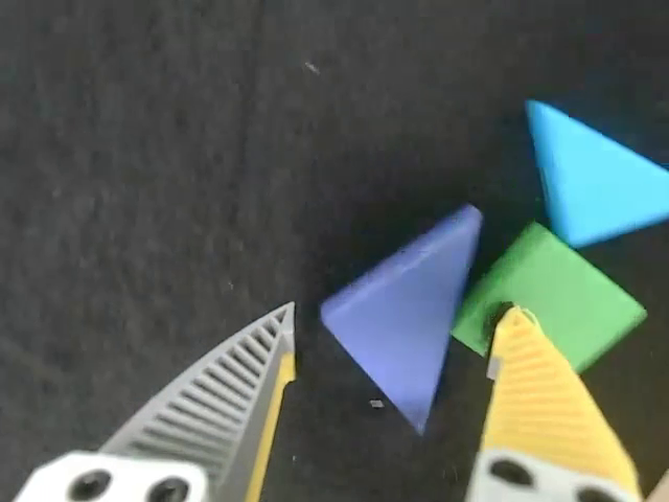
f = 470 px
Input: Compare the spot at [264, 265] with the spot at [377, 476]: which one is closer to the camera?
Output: The spot at [264, 265]
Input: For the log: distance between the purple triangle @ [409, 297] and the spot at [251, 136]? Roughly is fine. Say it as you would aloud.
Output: Fifty-three millimetres
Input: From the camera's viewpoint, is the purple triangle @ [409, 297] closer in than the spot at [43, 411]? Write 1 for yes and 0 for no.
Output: 1
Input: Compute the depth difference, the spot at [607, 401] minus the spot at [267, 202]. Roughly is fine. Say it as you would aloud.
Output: Twenty-two millimetres
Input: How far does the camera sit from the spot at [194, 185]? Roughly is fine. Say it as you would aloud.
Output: One hundred thirteen millimetres
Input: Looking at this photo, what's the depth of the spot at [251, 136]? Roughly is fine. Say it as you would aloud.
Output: One hundred eight millimetres
